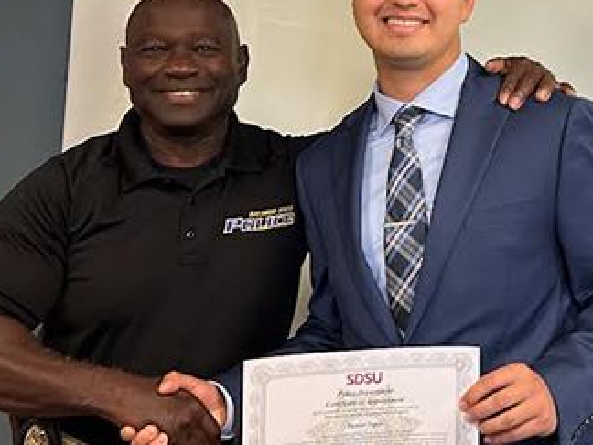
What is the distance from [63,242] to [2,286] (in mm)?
111

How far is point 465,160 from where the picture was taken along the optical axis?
1.37 meters

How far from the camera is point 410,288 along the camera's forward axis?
54.5 inches

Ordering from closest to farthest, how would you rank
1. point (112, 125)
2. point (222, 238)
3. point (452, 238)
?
1. point (452, 238)
2. point (222, 238)
3. point (112, 125)

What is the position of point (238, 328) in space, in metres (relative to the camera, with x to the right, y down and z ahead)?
(-0.09, 0.16, 1.58)

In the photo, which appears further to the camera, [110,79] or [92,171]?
[110,79]

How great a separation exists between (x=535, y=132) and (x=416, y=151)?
17 cm

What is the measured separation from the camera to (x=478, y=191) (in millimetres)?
1351

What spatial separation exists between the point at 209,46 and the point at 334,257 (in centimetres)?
41

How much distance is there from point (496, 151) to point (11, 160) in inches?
52.7

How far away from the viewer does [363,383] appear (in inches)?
50.0

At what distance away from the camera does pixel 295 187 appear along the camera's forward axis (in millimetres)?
1647

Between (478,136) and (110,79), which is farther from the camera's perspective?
(110,79)

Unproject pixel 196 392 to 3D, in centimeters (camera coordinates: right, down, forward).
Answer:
(-14, 24, 147)

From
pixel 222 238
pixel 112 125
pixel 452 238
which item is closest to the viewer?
pixel 452 238

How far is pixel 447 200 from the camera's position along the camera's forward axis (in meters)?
1.35

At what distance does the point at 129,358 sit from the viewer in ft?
5.21

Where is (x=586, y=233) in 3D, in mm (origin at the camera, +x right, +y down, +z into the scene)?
(370, 14, 1325)

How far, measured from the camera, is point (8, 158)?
2.38m

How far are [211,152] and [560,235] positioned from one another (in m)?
0.58

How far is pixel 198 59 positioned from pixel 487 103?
1.53ft

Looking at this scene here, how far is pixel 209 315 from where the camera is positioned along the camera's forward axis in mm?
1572

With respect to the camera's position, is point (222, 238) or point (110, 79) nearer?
point (222, 238)
